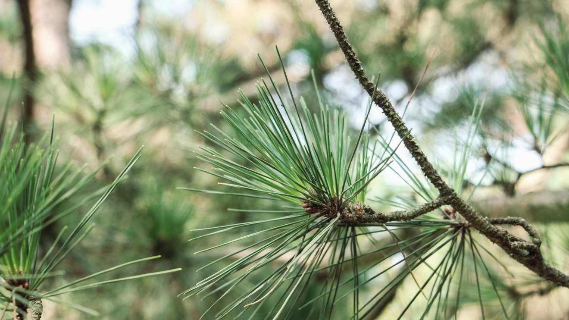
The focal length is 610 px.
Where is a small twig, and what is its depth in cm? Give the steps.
Pixel: (519, 223)
Opposite edges: (488, 217), (540, 236)
Size in the image = sqrt((540 - 488)^2 + (236 - 217)^2) = 55 px
True size ≈ 3.4 cm
Depth = focal length * true size / size in the image = 610 * 3.4 / 55 = 37.7 cm
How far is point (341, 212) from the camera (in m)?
0.37
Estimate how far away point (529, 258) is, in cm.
37.6
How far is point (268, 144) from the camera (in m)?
0.37
